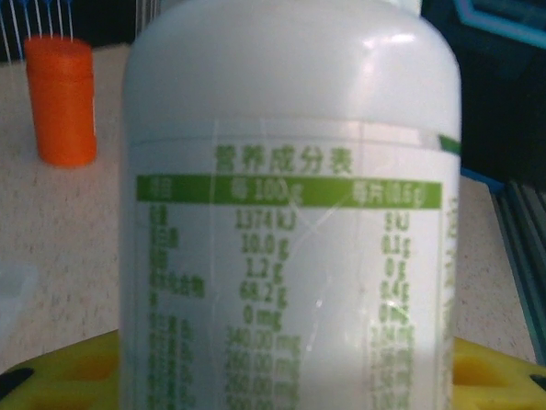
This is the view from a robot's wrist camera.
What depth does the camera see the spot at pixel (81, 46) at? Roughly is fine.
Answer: Estimated at 0.32 m.
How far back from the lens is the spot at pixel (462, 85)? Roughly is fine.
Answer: Roughly 0.56 m from the viewpoint.
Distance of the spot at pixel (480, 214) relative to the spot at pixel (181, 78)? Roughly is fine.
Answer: I'd say 0.52 m.
